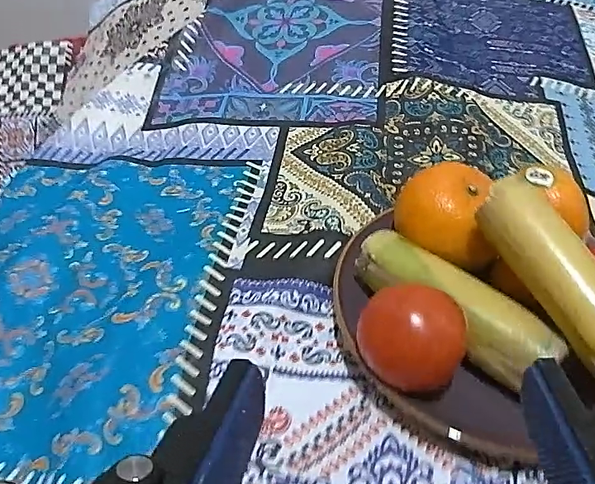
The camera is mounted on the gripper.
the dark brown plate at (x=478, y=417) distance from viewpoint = 21.1 cm
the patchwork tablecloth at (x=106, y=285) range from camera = 29.1 cm
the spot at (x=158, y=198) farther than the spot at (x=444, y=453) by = 14.6 cm
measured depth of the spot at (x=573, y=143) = 38.0 cm
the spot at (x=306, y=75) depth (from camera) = 43.1 cm
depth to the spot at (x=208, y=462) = 8.2 cm
